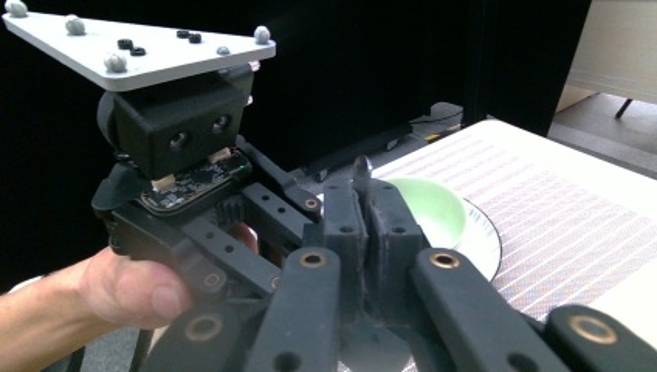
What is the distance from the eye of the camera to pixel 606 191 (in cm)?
40.0

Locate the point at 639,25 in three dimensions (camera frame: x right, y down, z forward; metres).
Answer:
(1.119, -0.571, 1.206)

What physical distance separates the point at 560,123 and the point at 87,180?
2.073m

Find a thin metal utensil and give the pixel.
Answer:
[360,168]

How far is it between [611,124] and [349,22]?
1.362m

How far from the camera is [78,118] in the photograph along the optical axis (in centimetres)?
99.1

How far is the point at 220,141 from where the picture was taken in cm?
14.8

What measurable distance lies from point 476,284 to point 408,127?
1.704m

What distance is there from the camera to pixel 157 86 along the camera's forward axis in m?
0.119

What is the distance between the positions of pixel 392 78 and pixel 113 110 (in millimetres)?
1504

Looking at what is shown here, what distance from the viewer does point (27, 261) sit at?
44.32 inches

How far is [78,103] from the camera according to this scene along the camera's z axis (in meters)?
0.974

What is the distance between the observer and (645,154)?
140.2cm

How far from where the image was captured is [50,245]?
1136 millimetres

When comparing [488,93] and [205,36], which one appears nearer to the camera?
[205,36]

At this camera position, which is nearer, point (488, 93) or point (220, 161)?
point (220, 161)

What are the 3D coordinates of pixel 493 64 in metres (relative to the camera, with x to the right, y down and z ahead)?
(0.699, -0.508, 1.412)

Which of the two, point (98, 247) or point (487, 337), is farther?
point (98, 247)
